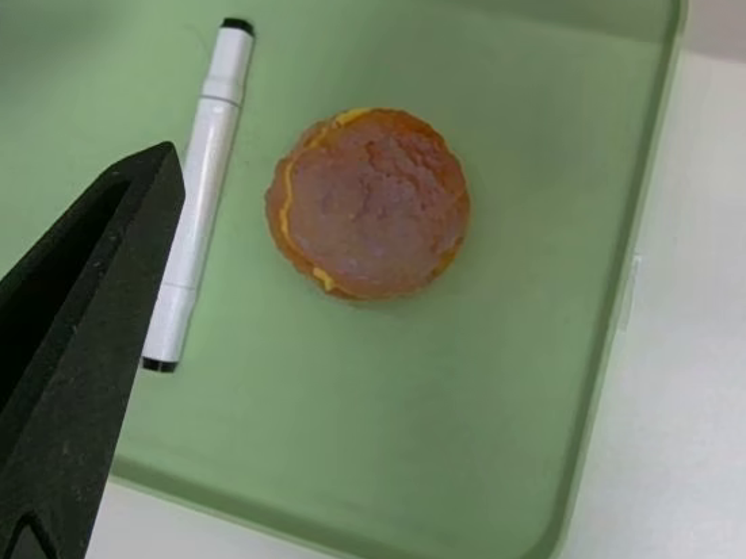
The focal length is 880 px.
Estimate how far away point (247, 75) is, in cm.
39.2
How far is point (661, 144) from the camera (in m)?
0.354
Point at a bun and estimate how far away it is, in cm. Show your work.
Location: (370, 202)
Edges: (310, 278), (436, 129)
Size in the image = sqrt((436 - 310)^2 + (278 - 129)^2) = 195 px
Real size: about 7.3 cm
Depth = focal length * real size / size in the image = 880 * 7.3 / 195 = 32.9 cm
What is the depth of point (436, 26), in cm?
38.0
